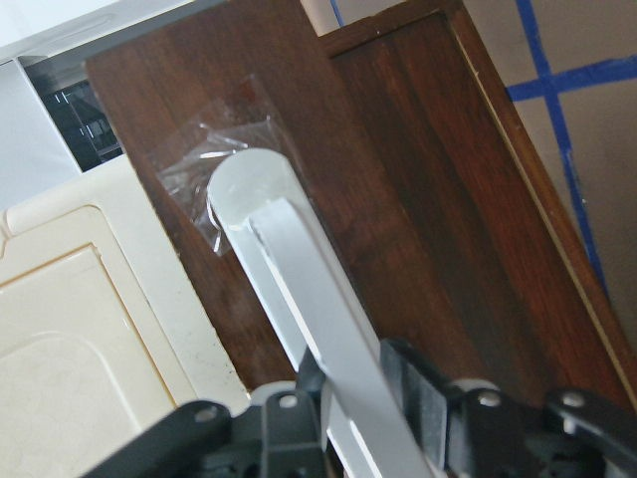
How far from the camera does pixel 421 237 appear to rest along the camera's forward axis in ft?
0.857

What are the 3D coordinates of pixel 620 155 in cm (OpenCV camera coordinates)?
(14.1, -3.9, 22.2)

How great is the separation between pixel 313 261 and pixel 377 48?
0.562ft

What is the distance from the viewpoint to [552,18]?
0.720 ft

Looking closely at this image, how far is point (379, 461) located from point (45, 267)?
193mm

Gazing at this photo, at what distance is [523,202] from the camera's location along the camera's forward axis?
0.272 meters

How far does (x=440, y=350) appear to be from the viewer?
7.41 inches

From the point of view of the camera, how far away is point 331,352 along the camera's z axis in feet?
0.440

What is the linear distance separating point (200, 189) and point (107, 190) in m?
0.097

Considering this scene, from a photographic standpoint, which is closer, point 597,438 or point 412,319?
point 597,438

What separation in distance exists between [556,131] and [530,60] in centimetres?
4.1

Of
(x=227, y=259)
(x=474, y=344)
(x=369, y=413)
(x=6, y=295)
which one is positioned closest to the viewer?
(x=369, y=413)

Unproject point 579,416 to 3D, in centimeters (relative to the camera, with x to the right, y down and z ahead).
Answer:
(5.4, 3.8, 9.9)

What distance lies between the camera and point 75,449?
23.4 centimetres

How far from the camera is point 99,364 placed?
0.778 ft

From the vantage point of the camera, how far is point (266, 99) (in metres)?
0.173

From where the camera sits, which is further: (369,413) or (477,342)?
(477,342)

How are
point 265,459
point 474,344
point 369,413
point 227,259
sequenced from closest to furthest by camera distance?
1. point 265,459
2. point 369,413
3. point 227,259
4. point 474,344

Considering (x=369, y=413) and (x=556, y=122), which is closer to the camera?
(x=369, y=413)

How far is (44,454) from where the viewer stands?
0.759 ft

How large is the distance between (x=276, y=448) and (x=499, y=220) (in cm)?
21.5

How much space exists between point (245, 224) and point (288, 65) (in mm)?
66

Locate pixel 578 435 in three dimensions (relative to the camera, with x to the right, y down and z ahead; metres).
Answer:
(0.053, 0.042, 0.098)
